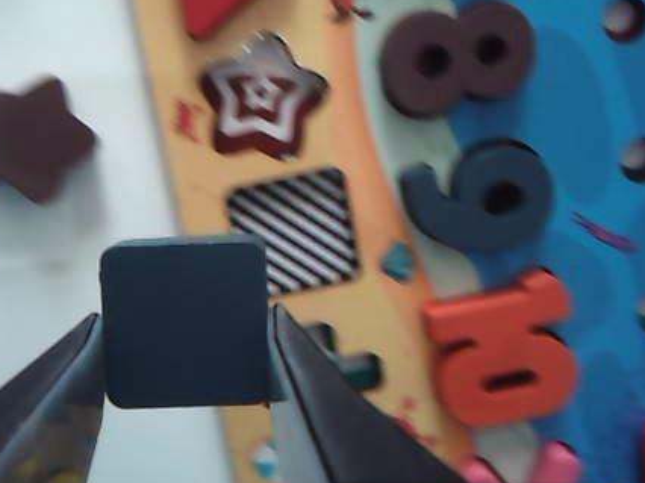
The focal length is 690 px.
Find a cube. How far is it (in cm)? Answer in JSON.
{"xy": [183, 323], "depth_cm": 13.4}
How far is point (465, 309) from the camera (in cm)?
18.9
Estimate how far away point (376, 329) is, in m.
0.196
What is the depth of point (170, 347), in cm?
13.4
